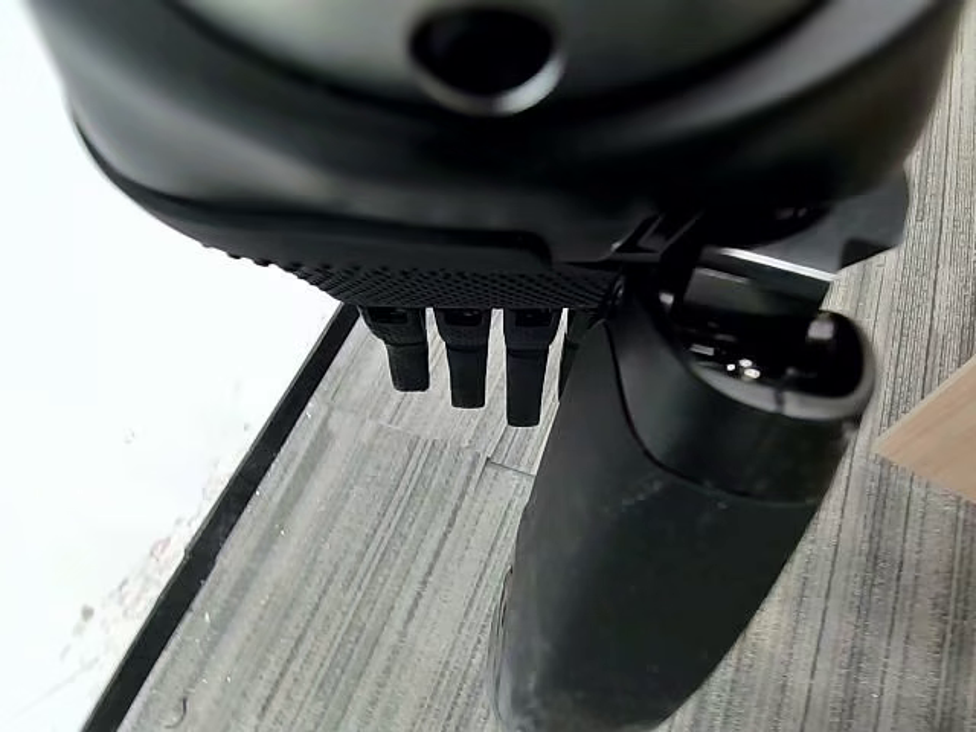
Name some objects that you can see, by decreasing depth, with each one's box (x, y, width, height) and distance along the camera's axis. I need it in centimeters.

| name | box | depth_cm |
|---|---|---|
| light wooden board | [125, 15, 851, 717] | 62.3 |
| light wooden board | [877, 360, 99, 140] | 43.4 |

